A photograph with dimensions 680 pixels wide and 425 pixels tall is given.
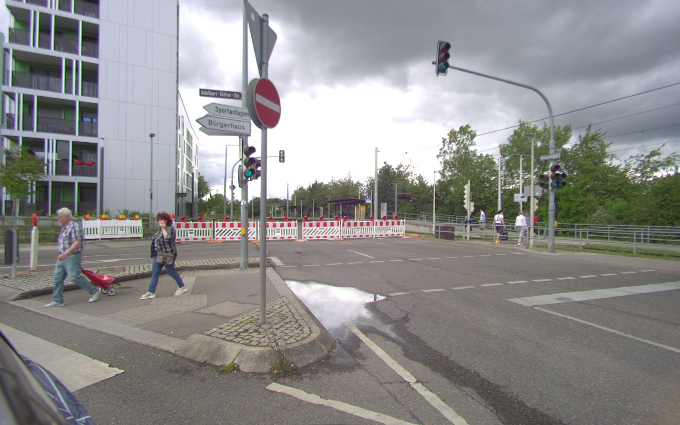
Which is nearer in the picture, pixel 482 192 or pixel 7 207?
pixel 7 207

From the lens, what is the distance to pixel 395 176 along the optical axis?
60.9 m

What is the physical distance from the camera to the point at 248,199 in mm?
9309

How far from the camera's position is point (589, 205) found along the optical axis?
2877cm

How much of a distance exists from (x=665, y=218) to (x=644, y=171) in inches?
297

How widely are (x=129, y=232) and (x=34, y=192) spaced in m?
8.44

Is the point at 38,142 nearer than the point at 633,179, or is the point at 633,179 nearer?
the point at 38,142

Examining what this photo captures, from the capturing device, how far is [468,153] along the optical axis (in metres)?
44.3

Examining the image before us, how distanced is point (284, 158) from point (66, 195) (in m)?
16.4

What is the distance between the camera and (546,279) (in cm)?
795

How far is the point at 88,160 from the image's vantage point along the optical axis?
27054mm

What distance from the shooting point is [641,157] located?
3118cm

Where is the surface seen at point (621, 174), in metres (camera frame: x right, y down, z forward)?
(28.62, -3.54, 35.29)

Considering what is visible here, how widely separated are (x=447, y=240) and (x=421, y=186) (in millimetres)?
32414

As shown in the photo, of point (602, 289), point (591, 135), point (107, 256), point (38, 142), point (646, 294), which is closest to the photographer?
point (646, 294)

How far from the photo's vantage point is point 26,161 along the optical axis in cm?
2169

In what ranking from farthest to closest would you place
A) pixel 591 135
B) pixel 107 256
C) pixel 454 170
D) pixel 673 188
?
pixel 454 170, pixel 591 135, pixel 673 188, pixel 107 256

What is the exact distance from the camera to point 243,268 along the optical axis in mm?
9206

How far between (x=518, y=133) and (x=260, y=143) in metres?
37.7

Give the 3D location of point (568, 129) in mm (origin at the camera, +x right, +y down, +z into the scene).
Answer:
(23397, -7926, 35271)

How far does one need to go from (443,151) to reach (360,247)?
36.0 m

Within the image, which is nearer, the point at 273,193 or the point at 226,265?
the point at 273,193

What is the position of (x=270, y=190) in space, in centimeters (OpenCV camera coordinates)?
(-79, -26, 436)
